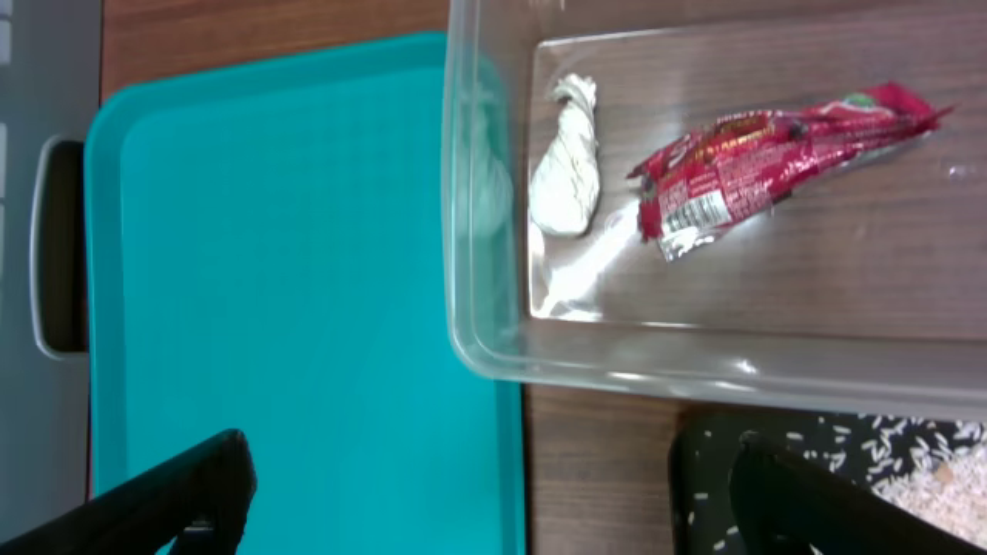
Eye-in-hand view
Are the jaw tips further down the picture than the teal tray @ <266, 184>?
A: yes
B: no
A

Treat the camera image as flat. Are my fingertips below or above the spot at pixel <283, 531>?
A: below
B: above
B

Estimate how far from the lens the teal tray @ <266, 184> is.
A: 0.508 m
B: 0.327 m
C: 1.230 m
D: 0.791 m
B

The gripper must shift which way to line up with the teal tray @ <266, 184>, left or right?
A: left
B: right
A

